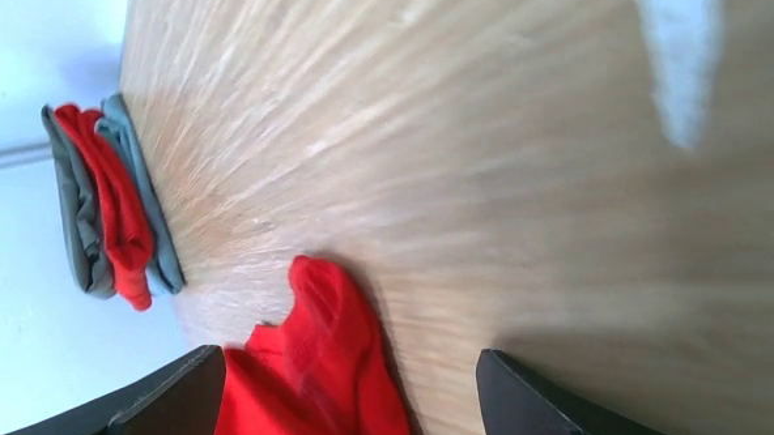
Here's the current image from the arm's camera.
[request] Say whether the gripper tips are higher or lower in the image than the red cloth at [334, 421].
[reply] higher
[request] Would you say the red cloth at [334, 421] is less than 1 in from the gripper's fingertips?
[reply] no
